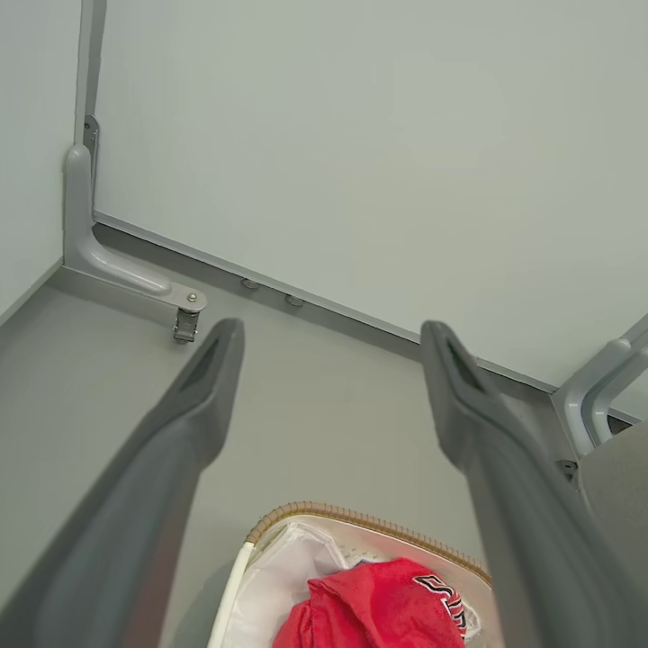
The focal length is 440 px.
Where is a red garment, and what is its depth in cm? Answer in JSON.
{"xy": [380, 606], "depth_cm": 39.8}
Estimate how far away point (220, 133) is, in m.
0.619
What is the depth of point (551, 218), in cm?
65.9
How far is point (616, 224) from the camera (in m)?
0.657
